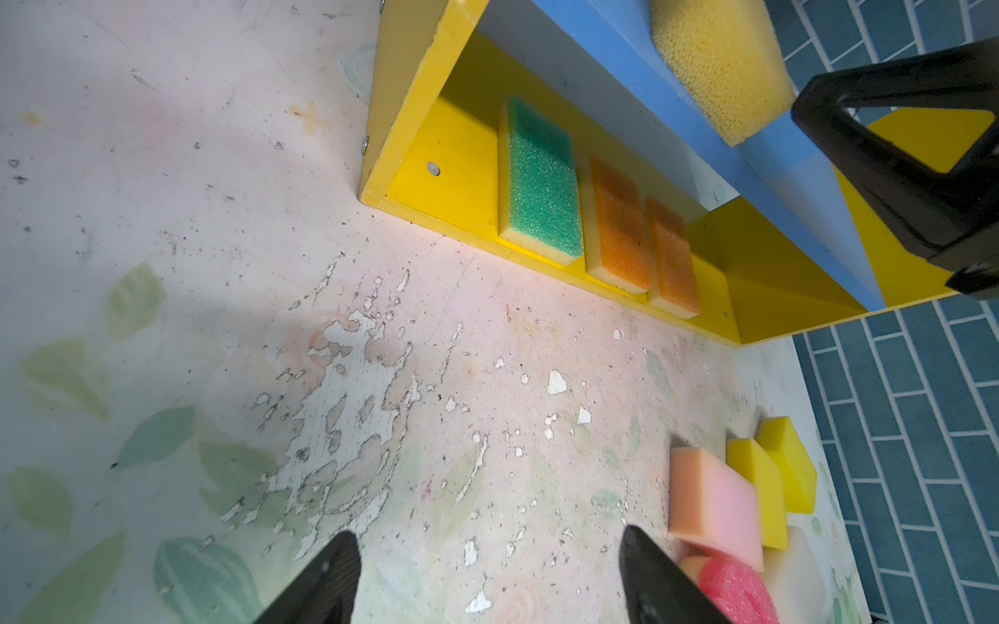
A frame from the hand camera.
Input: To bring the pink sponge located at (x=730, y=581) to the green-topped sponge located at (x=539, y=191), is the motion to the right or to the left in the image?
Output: left
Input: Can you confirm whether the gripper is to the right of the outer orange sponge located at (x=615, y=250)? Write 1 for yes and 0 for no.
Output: 0
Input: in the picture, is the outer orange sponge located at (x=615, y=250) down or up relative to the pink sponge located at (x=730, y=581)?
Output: up
